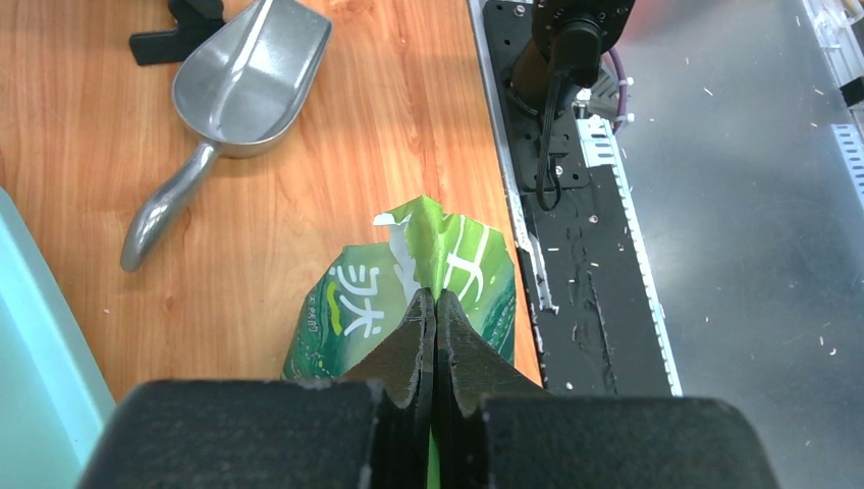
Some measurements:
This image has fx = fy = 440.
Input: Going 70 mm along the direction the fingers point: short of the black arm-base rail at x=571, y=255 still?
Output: yes
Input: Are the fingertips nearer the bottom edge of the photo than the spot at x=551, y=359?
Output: No.
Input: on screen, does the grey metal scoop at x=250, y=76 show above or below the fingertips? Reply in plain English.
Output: In the 2D image, the grey metal scoop at x=250, y=76 is above the fingertips.
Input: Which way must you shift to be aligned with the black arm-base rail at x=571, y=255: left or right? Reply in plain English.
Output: I'm going with right.
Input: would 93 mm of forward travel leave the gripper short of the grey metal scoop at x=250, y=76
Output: yes
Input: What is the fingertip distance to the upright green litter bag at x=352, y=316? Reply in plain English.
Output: Estimated at 42 mm.
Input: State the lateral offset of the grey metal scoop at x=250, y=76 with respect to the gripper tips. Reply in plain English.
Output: About 143 mm left, I think.
